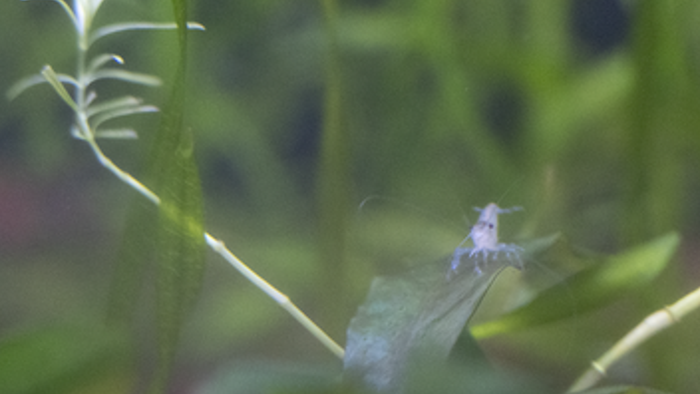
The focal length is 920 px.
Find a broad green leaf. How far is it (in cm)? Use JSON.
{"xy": [170, 269], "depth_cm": 11.3}
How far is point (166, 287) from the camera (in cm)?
11.4
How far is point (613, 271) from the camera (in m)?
0.121
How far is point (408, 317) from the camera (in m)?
0.102
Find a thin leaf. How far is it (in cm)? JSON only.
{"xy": [587, 287], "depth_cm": 12.1}
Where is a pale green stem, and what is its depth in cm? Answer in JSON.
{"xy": [158, 199], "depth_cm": 11.3}
